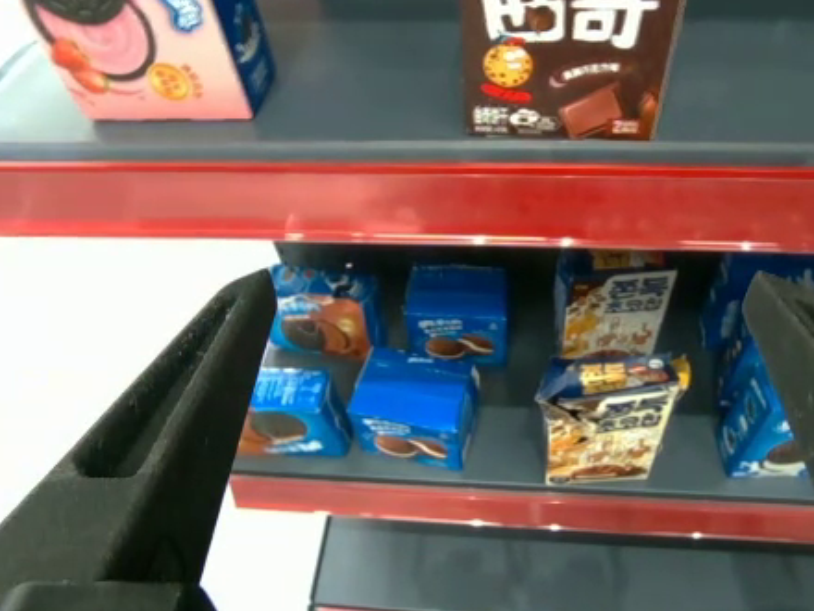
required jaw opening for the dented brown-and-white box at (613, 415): 0.11 metres.
